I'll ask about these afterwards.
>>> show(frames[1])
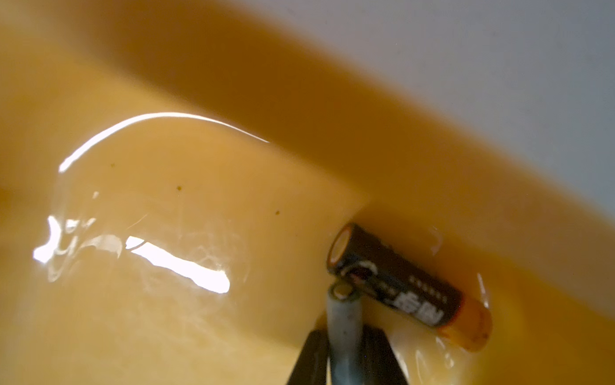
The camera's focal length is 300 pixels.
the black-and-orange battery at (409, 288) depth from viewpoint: 7.7 cm
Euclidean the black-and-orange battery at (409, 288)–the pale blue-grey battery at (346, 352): 2.6 cm
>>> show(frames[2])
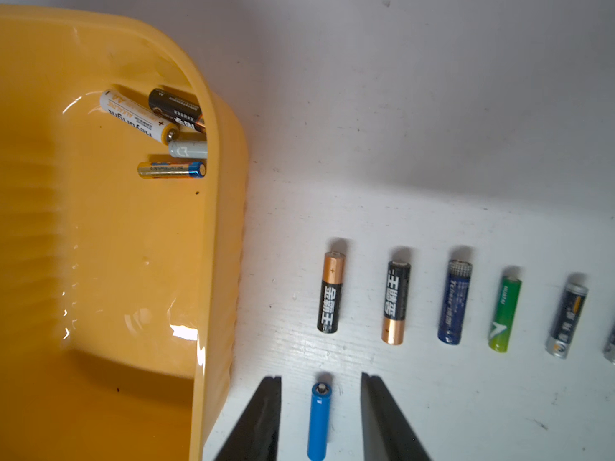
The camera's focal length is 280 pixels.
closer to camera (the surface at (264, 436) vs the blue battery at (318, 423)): the surface at (264, 436)
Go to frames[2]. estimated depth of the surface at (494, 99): 15.7 cm
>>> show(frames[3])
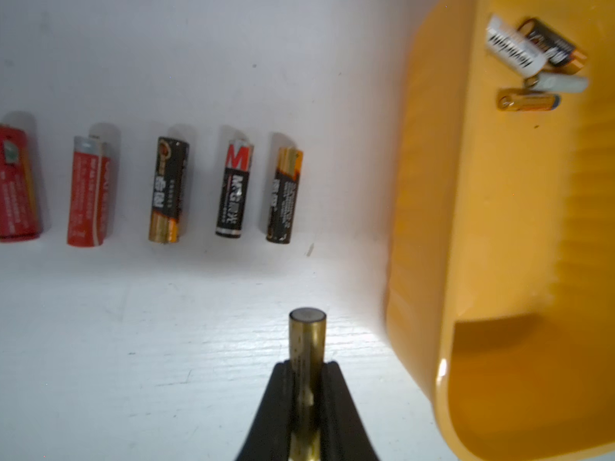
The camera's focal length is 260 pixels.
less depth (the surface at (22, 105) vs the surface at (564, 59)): the surface at (22, 105)
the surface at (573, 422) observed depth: 15.7 cm
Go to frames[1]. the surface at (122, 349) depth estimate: 9.4 cm
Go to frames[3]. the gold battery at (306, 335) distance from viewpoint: 8.4 cm
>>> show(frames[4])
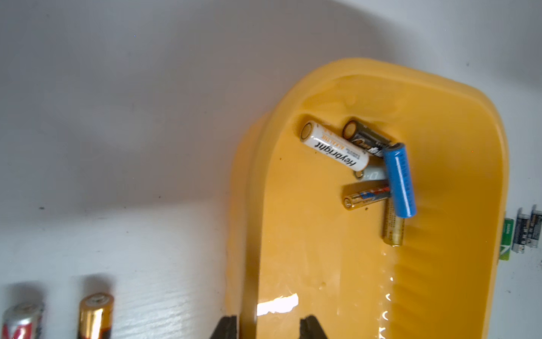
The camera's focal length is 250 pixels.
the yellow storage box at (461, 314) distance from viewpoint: 16.5 cm
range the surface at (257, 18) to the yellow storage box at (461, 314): 21.7 cm
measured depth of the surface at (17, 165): 10.8 cm
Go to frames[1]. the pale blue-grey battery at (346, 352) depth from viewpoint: 8.7 cm
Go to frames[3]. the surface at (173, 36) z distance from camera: 12.9 cm
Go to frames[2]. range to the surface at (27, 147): 18.7 cm
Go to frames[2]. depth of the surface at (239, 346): 20.5 cm
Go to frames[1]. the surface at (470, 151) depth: 7.5 cm
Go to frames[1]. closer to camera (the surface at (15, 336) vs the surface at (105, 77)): the surface at (105, 77)
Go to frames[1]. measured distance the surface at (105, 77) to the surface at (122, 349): 7.0 cm
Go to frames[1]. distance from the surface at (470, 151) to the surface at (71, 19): 9.7 cm
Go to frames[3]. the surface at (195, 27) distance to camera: 13.0 cm
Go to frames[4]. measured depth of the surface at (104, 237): 12.3 cm
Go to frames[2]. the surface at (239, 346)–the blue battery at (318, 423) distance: 7.2 cm
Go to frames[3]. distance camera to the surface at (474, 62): 9.4 cm
